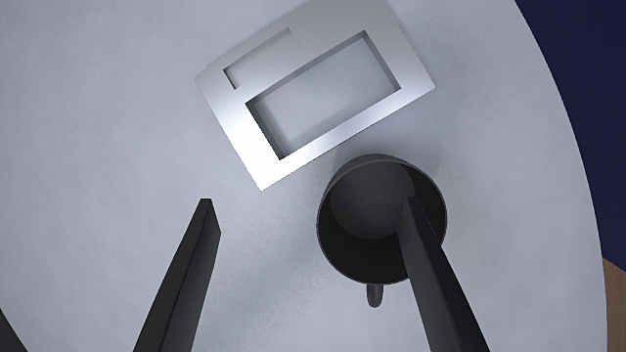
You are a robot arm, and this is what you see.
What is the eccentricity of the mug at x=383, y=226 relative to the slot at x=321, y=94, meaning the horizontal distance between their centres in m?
0.096 m

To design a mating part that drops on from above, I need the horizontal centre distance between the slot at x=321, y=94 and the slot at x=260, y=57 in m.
0.057 m

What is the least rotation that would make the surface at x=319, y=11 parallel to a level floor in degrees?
0°

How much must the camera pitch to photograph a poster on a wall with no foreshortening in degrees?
79°

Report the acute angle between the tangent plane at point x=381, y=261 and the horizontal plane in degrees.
87°

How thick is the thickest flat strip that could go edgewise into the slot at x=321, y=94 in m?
0.054 m

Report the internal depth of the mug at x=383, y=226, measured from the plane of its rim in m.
0.075 m

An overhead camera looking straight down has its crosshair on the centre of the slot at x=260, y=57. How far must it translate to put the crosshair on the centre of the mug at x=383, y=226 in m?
0.148 m

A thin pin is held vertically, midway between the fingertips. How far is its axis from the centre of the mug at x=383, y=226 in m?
0.048 m

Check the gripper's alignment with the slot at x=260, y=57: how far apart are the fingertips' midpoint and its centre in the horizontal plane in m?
0.103 m

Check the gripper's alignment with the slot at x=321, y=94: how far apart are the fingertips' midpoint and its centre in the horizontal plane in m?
0.060 m

